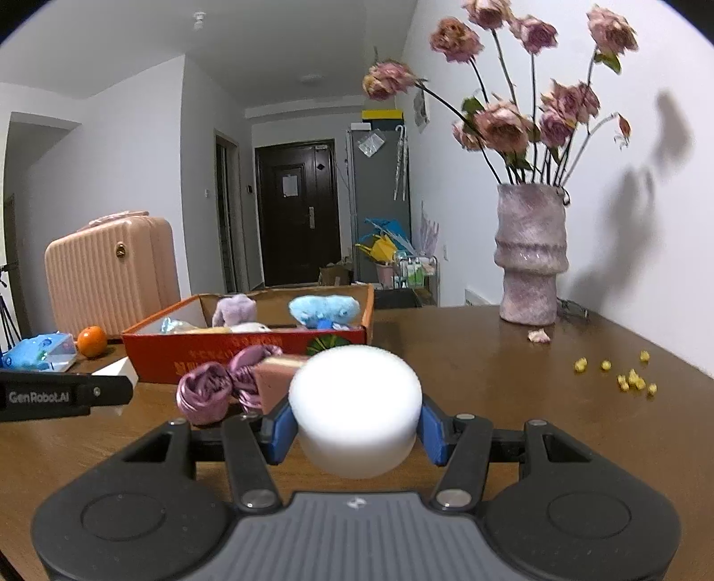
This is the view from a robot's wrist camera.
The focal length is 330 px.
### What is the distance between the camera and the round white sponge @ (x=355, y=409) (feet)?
0.4 feet

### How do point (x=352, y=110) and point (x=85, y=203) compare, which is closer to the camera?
Point (x=85, y=203)

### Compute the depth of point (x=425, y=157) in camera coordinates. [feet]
6.9 feet

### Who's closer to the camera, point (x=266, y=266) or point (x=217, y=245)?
Point (x=217, y=245)

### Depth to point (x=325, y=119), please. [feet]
13.6 feet

